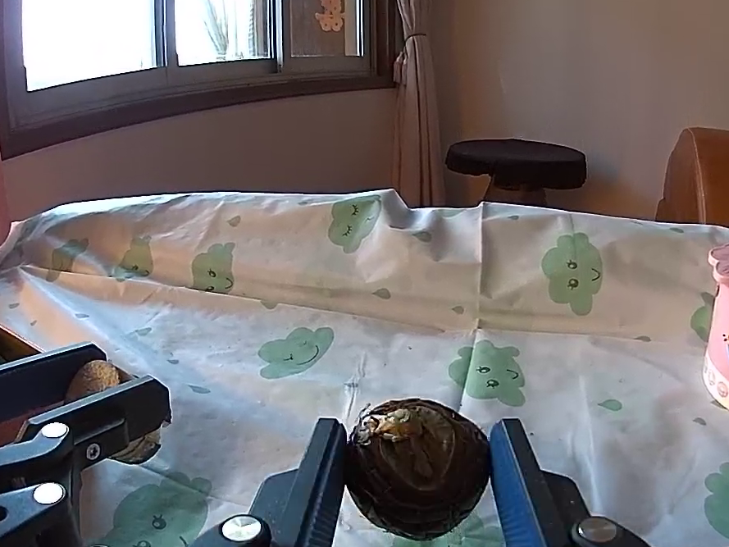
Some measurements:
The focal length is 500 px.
Width of the dark round fruit located at (415, 463) please. Measure in centimetres. 3 cm or so.
Work out how far the dark stool located at (520, 167) is from the dark round fruit located at (415, 463). Measure in centimetres. Around 191 cm, point to point.
The dark stool located at (520, 167) is how far from the camera (centimetres)? Estimated at 189 cm.
